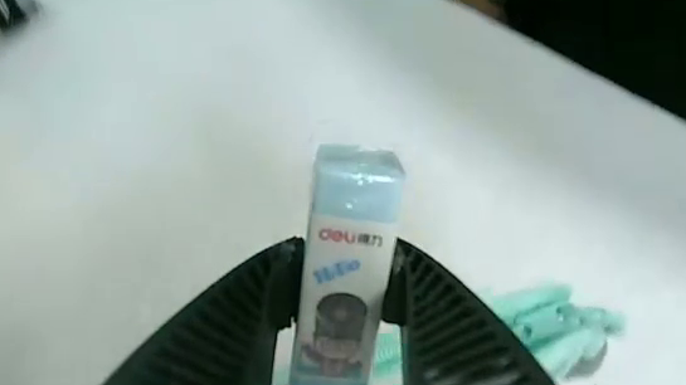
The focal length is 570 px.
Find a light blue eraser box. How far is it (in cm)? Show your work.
Pixel: (346, 277)
Endpoints: (300, 291), (382, 301)
Span in the image = √((382 - 300)² + (301 - 291)²) = 83 px
Physical span ≈ 1.8 cm
Depth = focal length · physical span / span in the image = 570 · 1.8 / 83 = 12.4 cm
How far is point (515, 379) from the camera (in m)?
0.090
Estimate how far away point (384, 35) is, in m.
0.522
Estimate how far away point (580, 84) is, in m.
0.493
